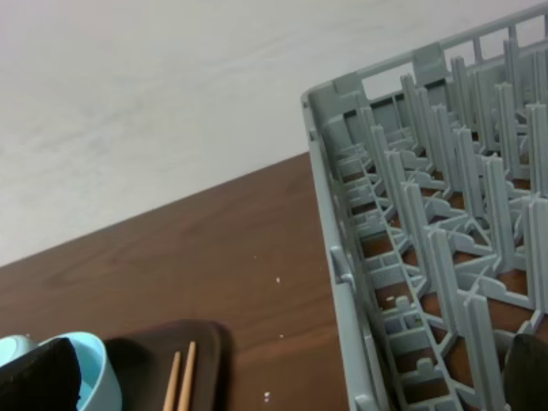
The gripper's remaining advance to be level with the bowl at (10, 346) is 0.16 meters.
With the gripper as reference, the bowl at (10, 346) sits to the left.
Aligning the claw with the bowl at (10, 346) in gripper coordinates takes 0.18 meters to the left and 0.13 meters down.
